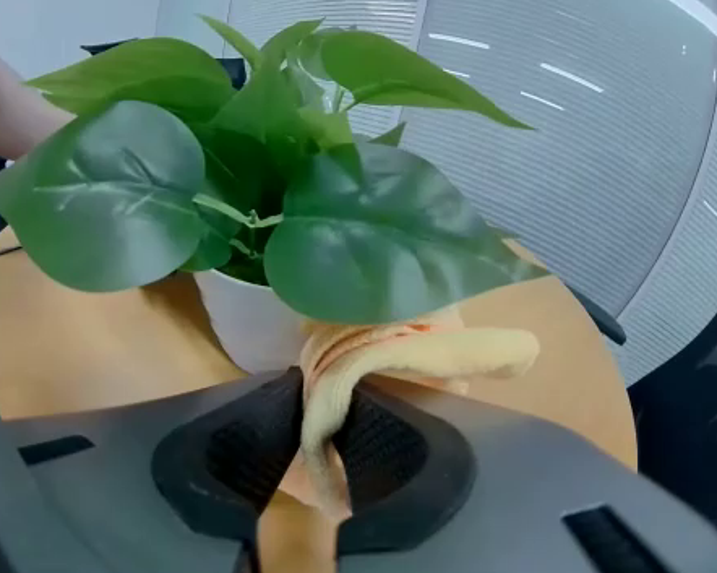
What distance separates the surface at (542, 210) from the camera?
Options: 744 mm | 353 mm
744 mm
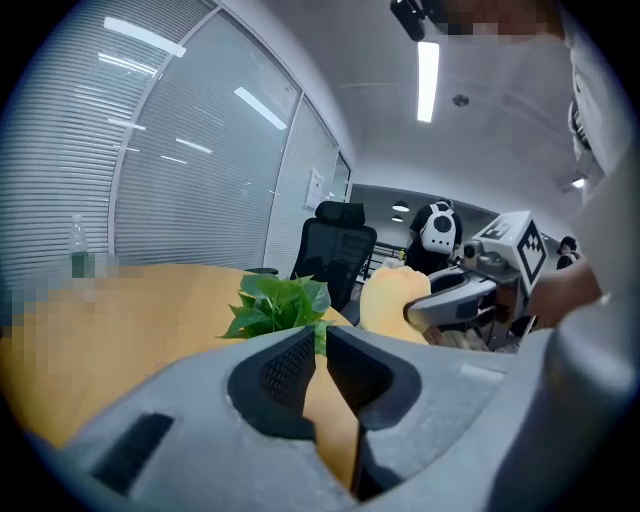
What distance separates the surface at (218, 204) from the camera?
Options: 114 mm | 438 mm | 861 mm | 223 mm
861 mm
